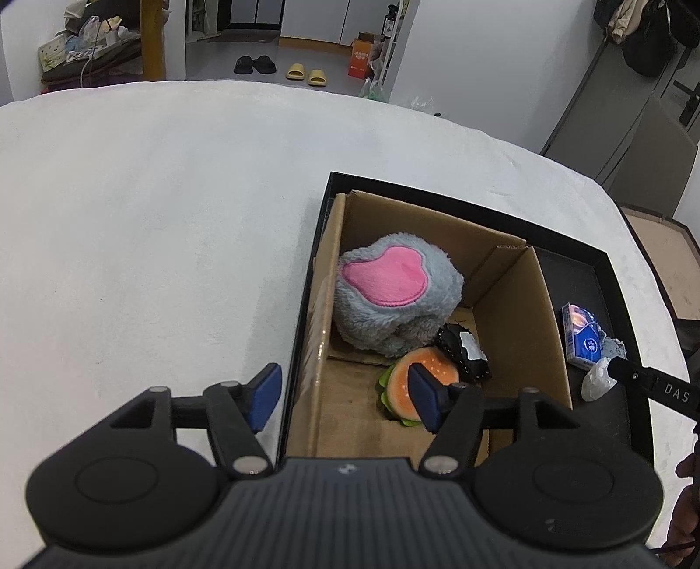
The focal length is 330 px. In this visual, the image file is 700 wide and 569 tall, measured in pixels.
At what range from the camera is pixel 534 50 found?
992mm

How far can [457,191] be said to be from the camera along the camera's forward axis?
0.42 meters

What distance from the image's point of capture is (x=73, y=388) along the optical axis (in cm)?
18.3

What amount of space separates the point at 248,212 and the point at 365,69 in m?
1.88

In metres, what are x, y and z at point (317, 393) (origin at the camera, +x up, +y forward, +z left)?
(-0.041, 0.128, 0.012)

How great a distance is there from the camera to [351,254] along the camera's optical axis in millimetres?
199

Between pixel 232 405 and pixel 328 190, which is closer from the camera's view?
pixel 232 405

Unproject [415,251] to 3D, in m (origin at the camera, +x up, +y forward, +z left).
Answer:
(0.026, 0.201, -0.044)

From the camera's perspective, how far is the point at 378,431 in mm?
211

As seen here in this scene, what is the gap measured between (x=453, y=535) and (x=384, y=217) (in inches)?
7.58

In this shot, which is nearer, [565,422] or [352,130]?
[565,422]

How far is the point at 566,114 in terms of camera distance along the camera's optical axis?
121.5 centimetres

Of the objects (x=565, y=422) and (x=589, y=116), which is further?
(x=589, y=116)

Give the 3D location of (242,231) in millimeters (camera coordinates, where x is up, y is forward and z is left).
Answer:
(59, 302, 100)

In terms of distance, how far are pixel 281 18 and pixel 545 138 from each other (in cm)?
237.7

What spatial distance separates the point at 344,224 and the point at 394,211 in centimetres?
3.4

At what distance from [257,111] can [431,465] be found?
0.53 metres

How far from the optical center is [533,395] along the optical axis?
8.5 centimetres

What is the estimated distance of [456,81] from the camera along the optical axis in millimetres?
1216

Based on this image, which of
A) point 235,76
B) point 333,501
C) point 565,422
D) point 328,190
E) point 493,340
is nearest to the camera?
point 333,501

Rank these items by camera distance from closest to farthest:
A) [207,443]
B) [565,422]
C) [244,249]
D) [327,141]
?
[565,422]
[207,443]
[244,249]
[327,141]

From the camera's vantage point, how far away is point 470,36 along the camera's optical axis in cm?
101.3

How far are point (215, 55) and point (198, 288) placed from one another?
2.36 m
